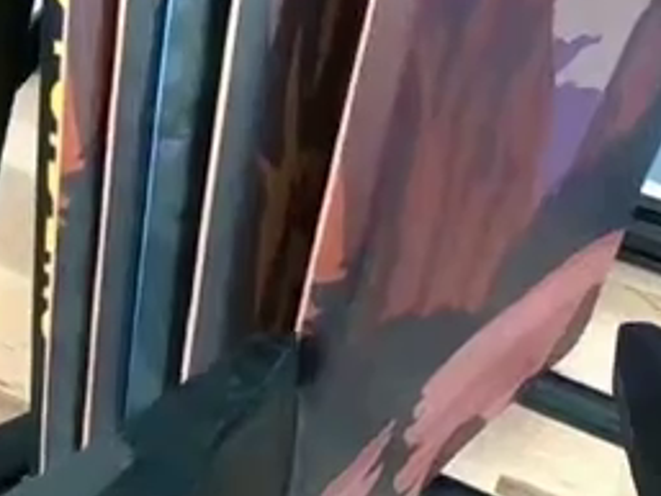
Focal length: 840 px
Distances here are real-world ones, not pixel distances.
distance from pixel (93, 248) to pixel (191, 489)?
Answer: approx 65 mm
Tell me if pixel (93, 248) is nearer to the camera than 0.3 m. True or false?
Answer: True
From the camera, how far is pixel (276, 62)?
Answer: Its depth is about 101 mm.
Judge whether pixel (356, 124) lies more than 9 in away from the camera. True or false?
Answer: False
